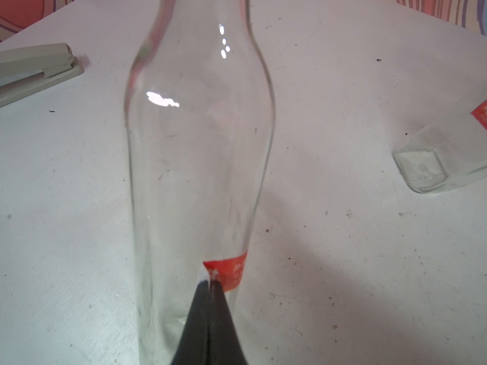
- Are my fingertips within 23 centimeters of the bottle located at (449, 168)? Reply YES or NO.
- NO.
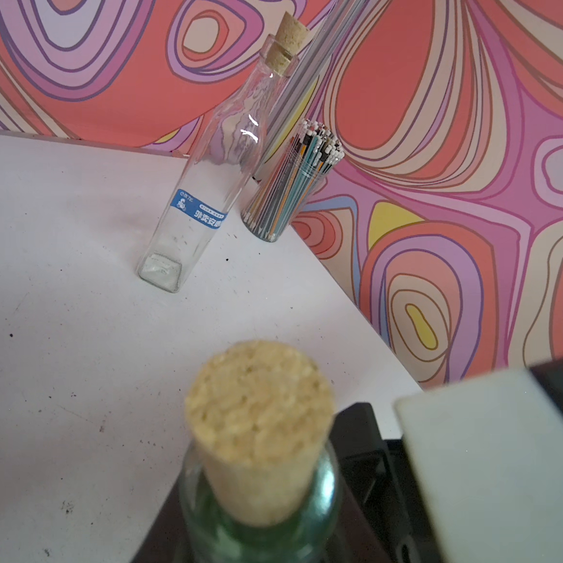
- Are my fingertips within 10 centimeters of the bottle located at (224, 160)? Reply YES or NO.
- NO.
